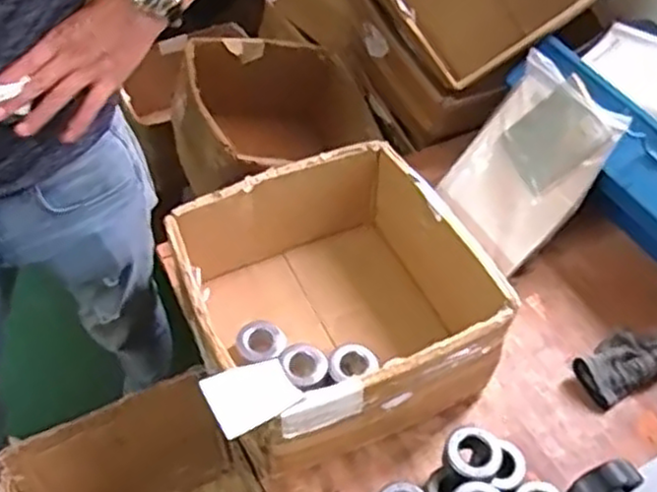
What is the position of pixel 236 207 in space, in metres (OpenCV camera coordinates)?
(-0.121, -0.051, 0.956)

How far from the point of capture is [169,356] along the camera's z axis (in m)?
1.328

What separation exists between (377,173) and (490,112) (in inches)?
9.45

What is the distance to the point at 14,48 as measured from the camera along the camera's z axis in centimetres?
72.0

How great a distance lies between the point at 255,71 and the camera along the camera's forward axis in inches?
56.07

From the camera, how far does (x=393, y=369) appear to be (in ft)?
2.553

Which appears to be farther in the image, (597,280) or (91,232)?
(597,280)

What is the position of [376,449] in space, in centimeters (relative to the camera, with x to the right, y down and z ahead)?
(5.7, 24.3, 88.5)

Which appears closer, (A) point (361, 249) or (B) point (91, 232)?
(B) point (91, 232)

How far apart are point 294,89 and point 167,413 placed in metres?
0.731

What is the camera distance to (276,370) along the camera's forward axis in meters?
0.758

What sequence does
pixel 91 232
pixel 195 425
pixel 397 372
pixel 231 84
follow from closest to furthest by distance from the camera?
1. pixel 397 372
2. pixel 91 232
3. pixel 195 425
4. pixel 231 84

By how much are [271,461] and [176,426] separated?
0.765 ft

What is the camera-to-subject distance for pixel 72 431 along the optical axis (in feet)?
3.033

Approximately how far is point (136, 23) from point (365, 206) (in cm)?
44.8

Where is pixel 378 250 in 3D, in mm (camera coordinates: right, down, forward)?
(70, 6, 1034)

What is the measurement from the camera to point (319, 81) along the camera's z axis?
1438 mm

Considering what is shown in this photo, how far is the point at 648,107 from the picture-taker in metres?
1.020

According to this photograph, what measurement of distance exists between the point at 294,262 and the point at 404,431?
29.5 cm

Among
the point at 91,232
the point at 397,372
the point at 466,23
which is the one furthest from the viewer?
the point at 466,23

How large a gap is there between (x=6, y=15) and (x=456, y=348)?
575 millimetres

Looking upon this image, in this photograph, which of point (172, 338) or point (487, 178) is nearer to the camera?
point (487, 178)

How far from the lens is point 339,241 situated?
1069 mm
